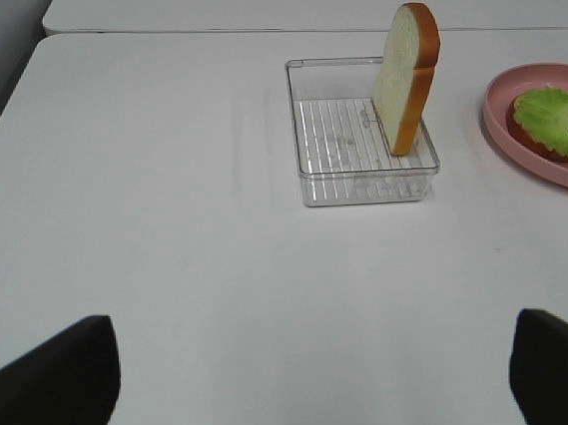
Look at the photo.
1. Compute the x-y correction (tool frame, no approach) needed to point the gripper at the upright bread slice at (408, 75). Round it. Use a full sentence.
To face the upright bread slice at (408, 75) head-on, the hand should translate 10 centimeters to the right and 3 centimeters up.
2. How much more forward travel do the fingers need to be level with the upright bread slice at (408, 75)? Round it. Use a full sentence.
The gripper's remaining advance to be level with the upright bread slice at (408, 75) is 39 centimeters.
